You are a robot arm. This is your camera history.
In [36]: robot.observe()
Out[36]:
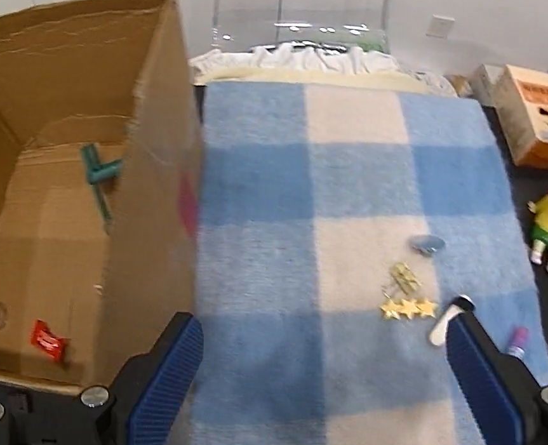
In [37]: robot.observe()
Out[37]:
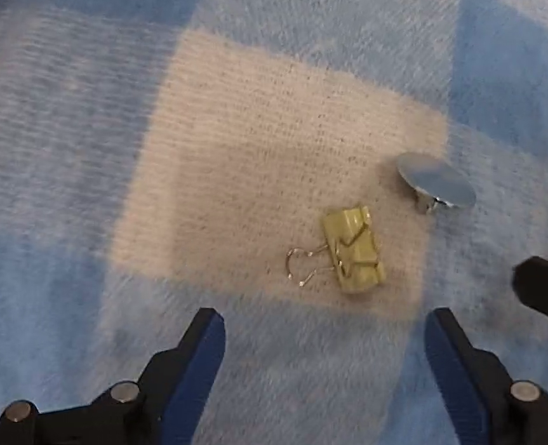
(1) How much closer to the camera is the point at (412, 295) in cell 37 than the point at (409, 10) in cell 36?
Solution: 92.8cm.
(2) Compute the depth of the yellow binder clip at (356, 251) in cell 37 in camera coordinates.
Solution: About 15.0cm.
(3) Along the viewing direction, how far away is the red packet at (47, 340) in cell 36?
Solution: About 32.8cm.
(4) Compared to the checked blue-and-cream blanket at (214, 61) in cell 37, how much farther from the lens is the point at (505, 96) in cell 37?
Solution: About 2.6cm.
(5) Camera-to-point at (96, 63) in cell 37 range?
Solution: About 14.0cm.
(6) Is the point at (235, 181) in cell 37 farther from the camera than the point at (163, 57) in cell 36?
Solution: No.
